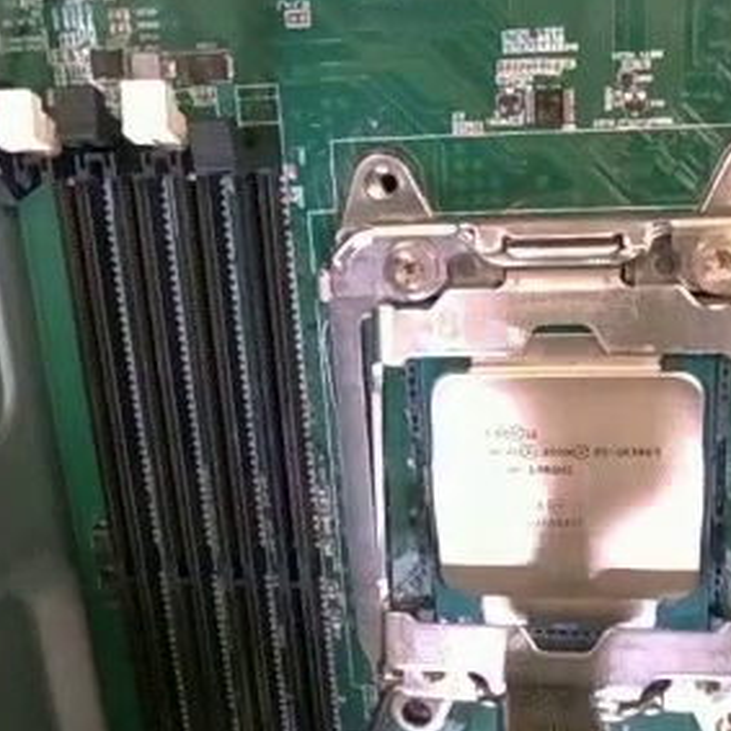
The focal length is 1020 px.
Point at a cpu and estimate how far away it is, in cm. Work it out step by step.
Location: (569, 479)
Endpoints: (432, 485), (703, 485)
Size in the image = 703 − 432 = 271 px
Actual size ≈ 4.3 cm
Distance = focal length × actual size ÷ size in the image = 1020 × 4.3 ÷ 271 = 16.2 cm
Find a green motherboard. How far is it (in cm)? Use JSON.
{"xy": [670, 40], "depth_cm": 14.5}
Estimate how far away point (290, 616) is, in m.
0.183
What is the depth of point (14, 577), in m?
0.176
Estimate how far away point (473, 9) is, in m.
0.148
